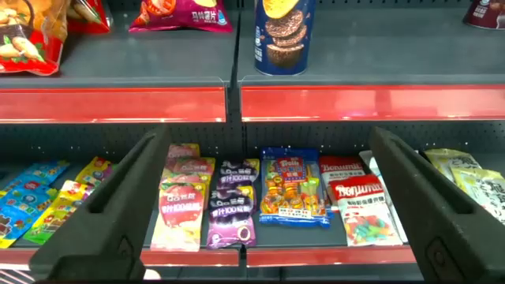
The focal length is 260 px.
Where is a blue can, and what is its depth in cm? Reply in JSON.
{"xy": [285, 16], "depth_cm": 25.2}
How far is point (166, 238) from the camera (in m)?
0.571
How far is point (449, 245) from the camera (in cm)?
7.6
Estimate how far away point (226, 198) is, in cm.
64.3
